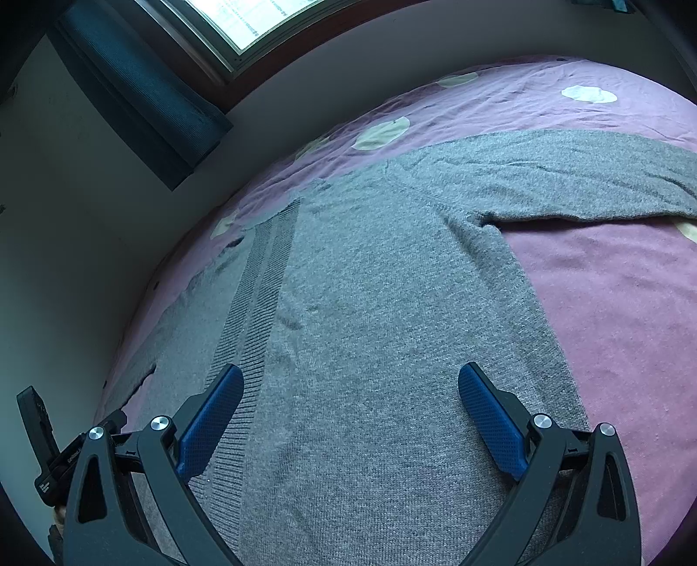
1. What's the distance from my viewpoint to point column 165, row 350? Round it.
35 cm
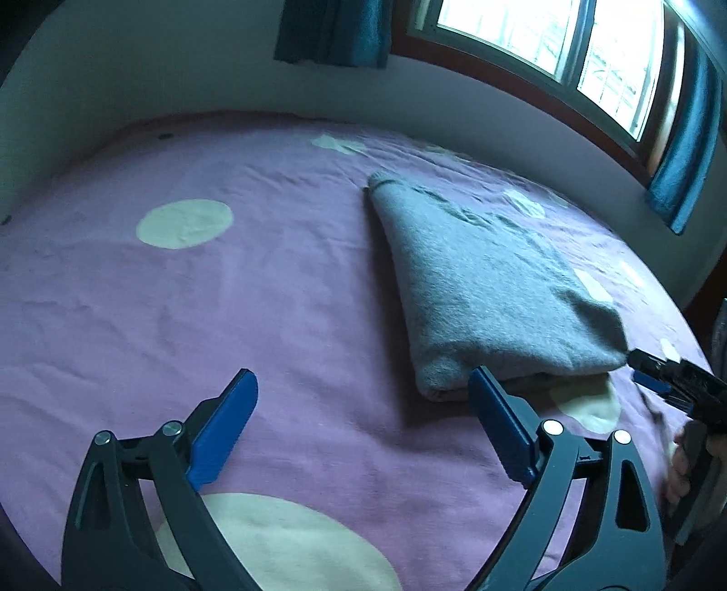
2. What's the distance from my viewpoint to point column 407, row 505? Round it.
11 cm
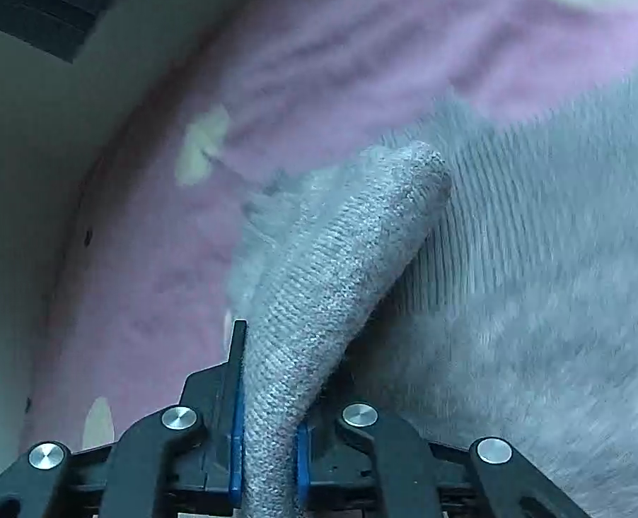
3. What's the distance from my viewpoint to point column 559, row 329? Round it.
13 cm
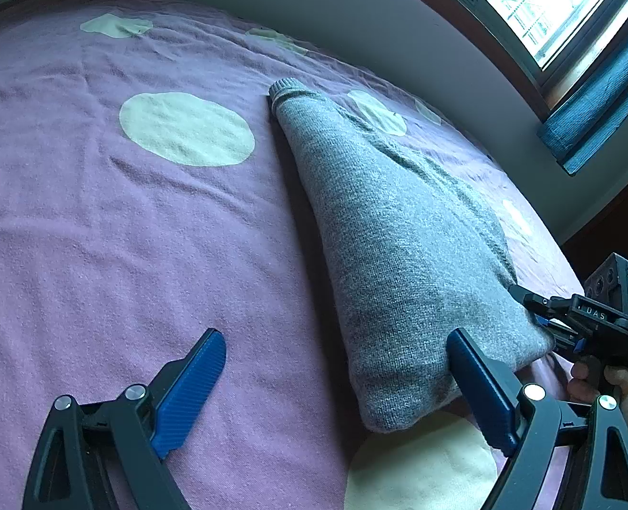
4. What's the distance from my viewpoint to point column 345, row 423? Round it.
11 cm
